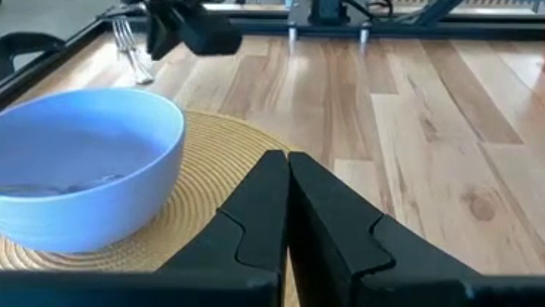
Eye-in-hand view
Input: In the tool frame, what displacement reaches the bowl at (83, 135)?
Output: 155 millimeters left, then 118 millimeters down, then 281 millimeters forward
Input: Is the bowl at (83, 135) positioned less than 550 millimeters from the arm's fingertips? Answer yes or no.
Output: yes
